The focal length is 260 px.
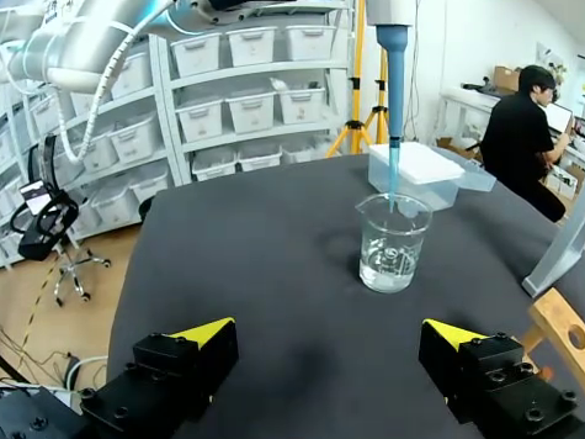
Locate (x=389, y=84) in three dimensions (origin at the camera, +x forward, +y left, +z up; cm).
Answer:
(14.7, -6.1, 9.0)

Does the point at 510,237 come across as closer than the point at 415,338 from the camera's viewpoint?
No

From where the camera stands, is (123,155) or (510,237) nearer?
(510,237)

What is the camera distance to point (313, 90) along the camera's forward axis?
1.467 meters

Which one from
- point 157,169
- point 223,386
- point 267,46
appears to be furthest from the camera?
point 157,169

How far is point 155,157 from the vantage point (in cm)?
148.8

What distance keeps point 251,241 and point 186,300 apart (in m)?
0.114

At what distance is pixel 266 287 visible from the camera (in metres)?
0.266

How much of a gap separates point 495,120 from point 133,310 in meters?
1.621

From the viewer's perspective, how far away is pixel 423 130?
231.8cm

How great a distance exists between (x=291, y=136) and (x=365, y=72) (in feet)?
2.835

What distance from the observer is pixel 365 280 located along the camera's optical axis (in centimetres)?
25.1

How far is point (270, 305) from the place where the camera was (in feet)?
0.809

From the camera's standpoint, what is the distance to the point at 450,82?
6.779ft

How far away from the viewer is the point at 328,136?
1937mm

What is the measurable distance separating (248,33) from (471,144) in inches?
88.46

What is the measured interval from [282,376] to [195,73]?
1.603 m

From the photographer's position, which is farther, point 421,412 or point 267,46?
point 267,46

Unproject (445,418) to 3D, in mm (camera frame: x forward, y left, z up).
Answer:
(128, -110, -152)

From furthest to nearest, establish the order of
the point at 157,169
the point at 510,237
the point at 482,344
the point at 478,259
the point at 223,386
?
the point at 157,169, the point at 510,237, the point at 478,259, the point at 223,386, the point at 482,344

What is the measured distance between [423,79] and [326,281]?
8.400 feet

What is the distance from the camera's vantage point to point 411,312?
21.8 centimetres

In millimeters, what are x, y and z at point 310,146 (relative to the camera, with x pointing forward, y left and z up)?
(1956, -133, 567)
